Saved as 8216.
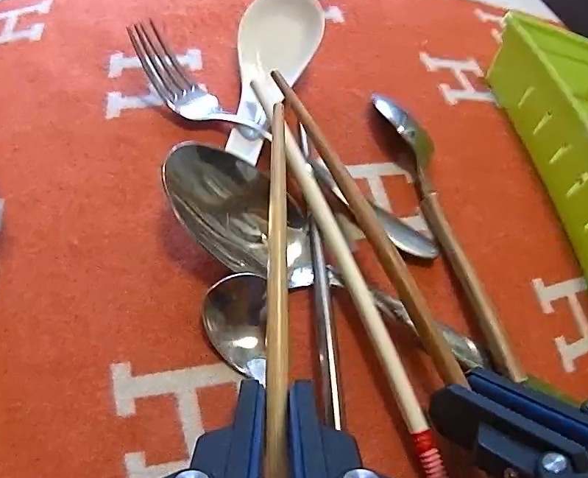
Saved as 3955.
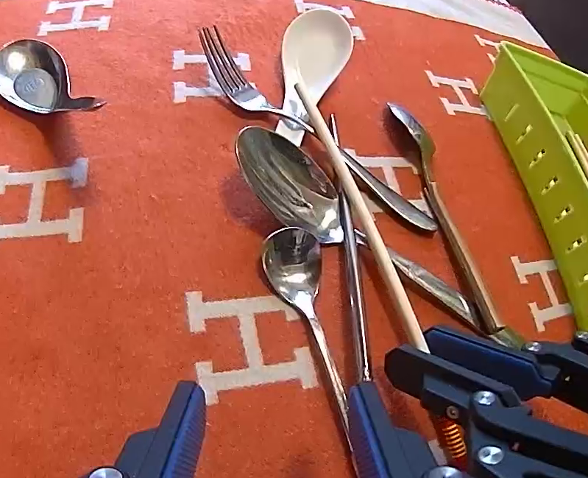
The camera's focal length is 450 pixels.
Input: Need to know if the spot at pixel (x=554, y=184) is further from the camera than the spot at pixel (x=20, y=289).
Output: yes
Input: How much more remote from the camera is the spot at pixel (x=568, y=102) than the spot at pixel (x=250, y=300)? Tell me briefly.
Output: The spot at pixel (x=568, y=102) is farther by 144mm.
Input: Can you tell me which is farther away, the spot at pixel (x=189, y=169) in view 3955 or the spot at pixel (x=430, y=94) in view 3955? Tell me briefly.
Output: The spot at pixel (x=430, y=94) in view 3955 is the farther one.
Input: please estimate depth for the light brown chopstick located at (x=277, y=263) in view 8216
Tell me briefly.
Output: Roughly 139mm.
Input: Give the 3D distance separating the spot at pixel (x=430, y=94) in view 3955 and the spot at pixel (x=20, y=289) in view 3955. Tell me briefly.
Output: 266mm or so.
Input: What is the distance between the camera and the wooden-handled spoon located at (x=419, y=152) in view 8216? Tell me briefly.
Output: Roughly 192mm.
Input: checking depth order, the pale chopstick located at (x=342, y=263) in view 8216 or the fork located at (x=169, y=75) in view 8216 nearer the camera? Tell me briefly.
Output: Closer: the pale chopstick
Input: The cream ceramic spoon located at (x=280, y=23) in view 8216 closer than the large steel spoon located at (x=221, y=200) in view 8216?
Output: no
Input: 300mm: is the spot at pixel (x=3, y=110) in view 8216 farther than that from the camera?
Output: no
